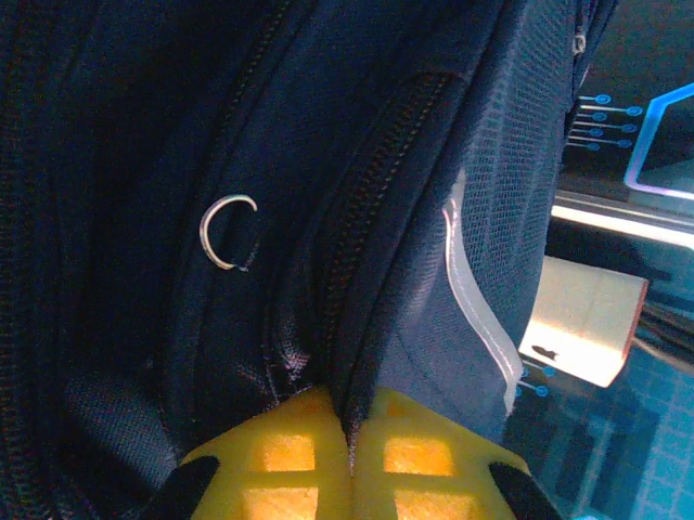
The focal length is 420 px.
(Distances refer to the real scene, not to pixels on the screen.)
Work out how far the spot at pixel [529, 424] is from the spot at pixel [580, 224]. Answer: ~38.6cm
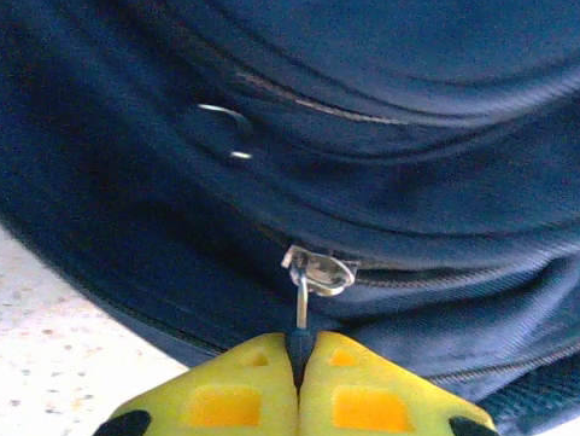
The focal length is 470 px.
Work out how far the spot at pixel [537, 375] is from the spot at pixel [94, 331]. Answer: ~15.0cm
